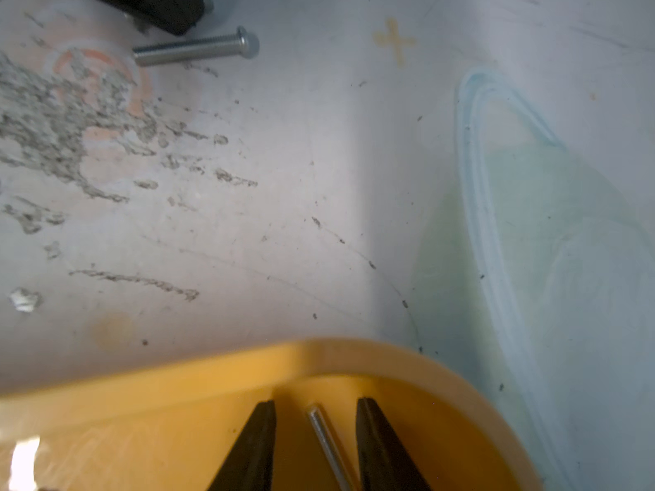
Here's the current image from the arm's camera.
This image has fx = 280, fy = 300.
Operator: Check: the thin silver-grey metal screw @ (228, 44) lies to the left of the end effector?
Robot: Yes.
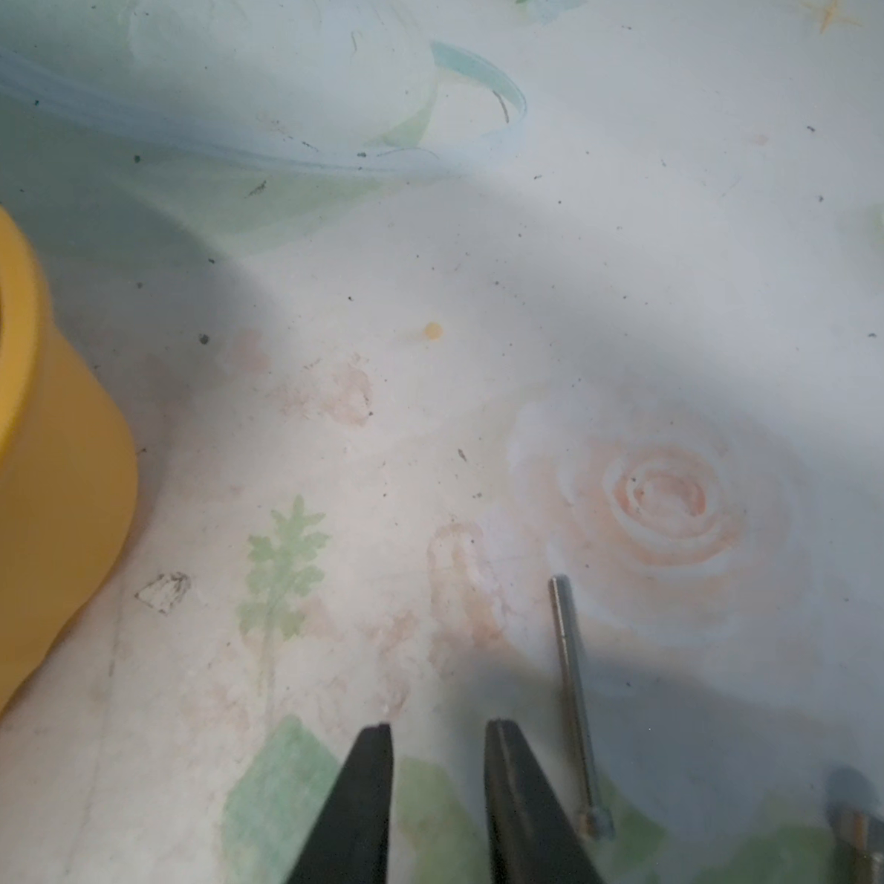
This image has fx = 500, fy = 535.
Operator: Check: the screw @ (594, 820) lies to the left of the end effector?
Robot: No.
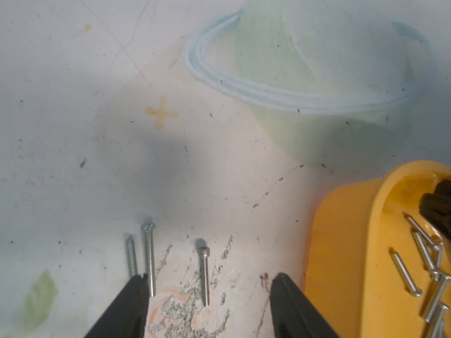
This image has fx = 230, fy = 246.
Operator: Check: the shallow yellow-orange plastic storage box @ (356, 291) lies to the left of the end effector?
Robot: No.
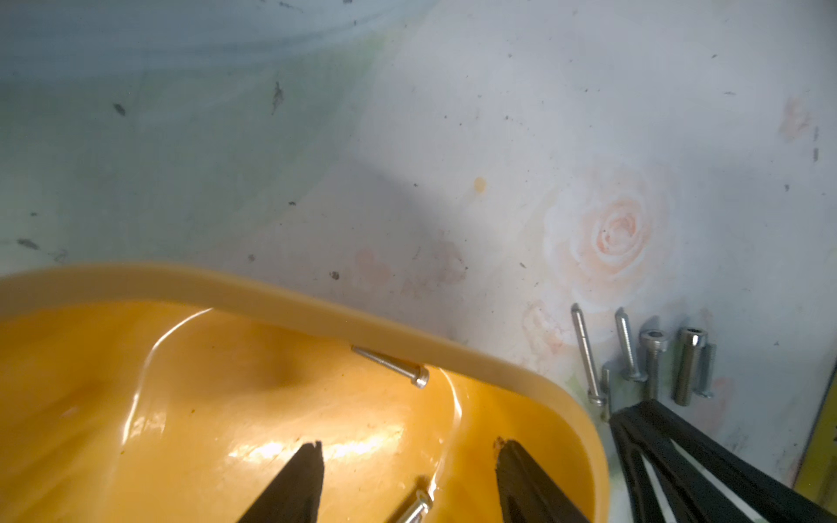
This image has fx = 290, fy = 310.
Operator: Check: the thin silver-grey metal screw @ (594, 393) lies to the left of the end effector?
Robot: No.
